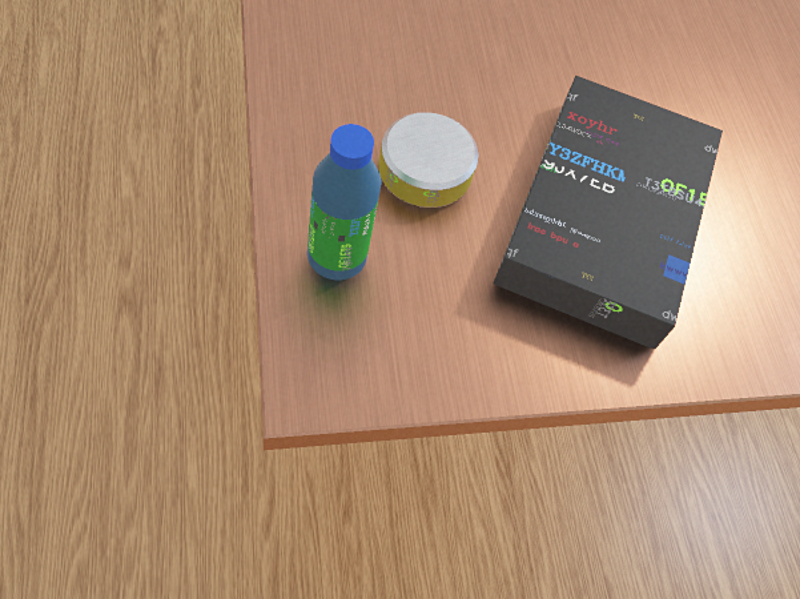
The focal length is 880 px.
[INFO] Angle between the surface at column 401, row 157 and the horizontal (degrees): 0
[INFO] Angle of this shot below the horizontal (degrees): 61
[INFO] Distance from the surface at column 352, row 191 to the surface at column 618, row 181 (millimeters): 259
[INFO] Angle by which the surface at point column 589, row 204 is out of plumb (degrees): 90
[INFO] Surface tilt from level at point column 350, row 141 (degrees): 0
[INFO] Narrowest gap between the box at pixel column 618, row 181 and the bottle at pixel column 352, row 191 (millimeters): 107
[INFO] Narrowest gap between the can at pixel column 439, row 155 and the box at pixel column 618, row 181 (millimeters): 50
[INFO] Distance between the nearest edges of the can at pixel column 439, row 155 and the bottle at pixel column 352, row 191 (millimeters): 52
